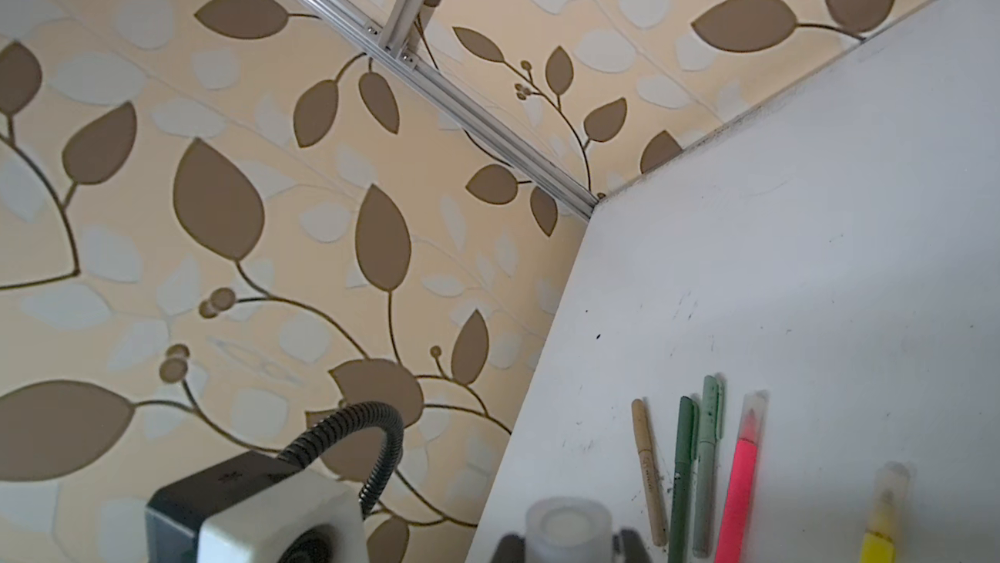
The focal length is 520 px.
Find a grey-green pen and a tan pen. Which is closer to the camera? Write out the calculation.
Grey-green pen: pixel (713, 399), depth ≈ 44.4 cm
Tan pen: pixel (640, 409), depth ≈ 51.9 cm
Depths: 44.4 < 51.9
Answer: grey-green pen
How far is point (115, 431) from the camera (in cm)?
56.4
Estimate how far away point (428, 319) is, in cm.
78.4
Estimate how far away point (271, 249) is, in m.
0.69
